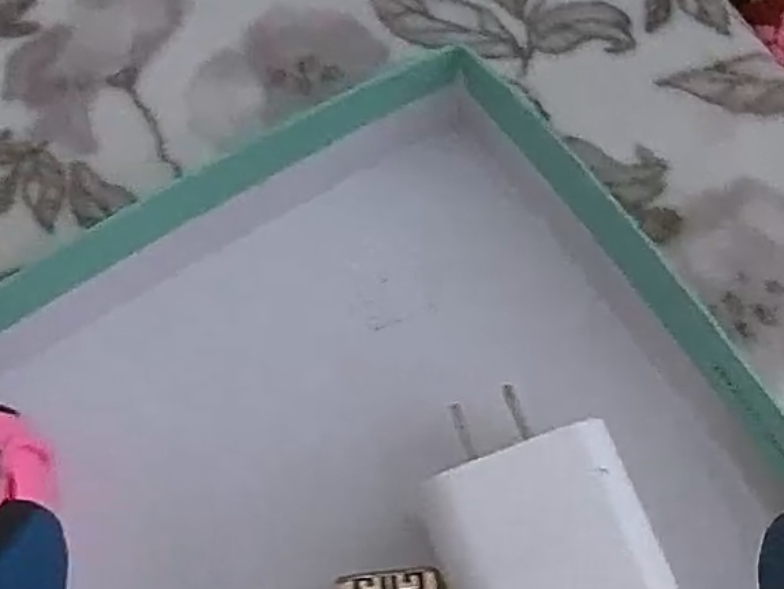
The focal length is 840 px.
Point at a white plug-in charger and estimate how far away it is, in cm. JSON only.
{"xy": [538, 528], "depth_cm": 15.6}
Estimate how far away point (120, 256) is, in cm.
20.1
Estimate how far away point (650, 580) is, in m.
0.150
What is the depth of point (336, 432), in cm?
19.5
